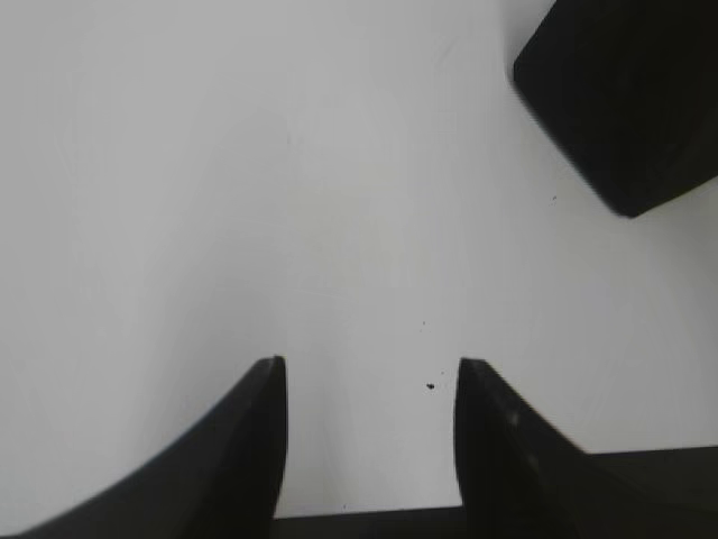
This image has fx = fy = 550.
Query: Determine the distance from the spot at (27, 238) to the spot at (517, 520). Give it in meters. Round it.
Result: The distance is about 0.39 m.
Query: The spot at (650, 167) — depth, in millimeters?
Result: It's about 353 mm away.
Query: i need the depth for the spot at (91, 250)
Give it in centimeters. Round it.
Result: Estimated at 37 cm.
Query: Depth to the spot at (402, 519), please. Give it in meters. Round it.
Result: Looks like 0.32 m.
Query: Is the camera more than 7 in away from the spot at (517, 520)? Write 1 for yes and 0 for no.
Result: 0
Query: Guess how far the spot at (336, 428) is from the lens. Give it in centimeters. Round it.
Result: I'd estimate 34 cm.
